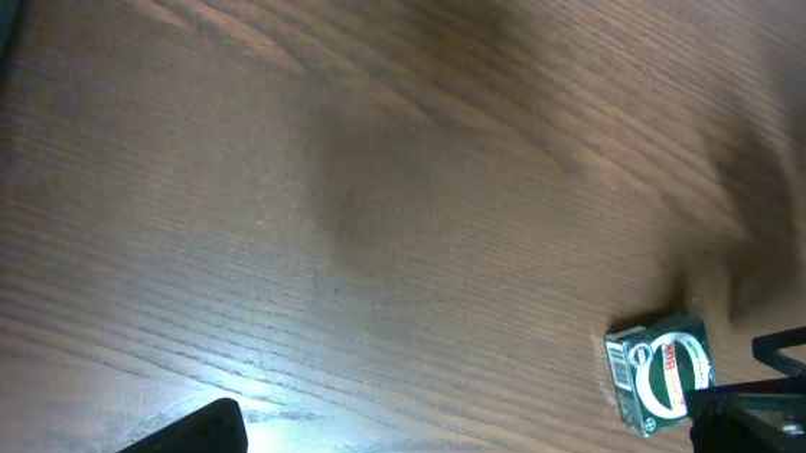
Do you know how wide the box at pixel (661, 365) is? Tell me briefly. 2.5 inches
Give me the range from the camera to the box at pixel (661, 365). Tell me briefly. Estimated at 11.7 inches.
